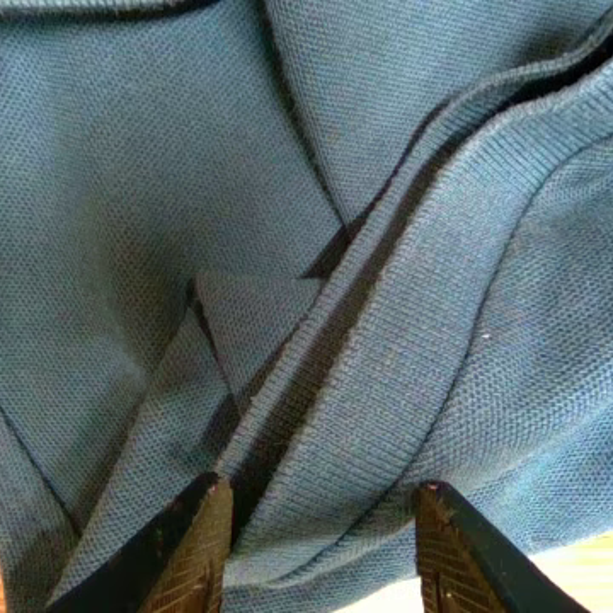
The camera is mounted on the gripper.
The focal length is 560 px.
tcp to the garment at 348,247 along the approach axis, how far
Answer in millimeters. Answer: 47
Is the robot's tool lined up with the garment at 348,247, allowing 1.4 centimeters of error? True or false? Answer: False
